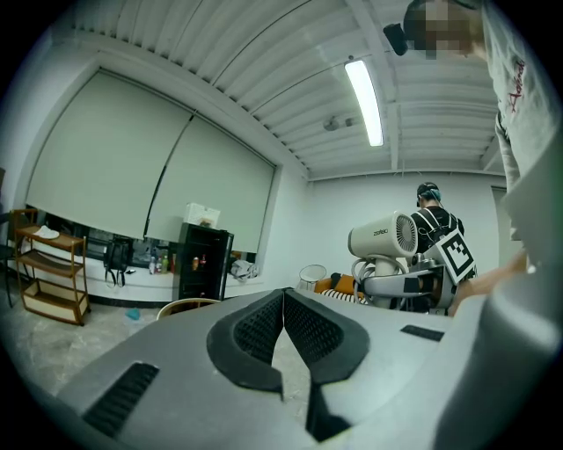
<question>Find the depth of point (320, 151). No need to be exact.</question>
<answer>~2.5 m</answer>
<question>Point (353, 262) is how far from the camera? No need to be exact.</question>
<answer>~2.4 m</answer>
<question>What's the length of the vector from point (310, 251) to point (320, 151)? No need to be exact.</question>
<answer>~2.2 m</answer>
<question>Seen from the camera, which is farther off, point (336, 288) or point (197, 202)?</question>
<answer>point (336, 288)</answer>
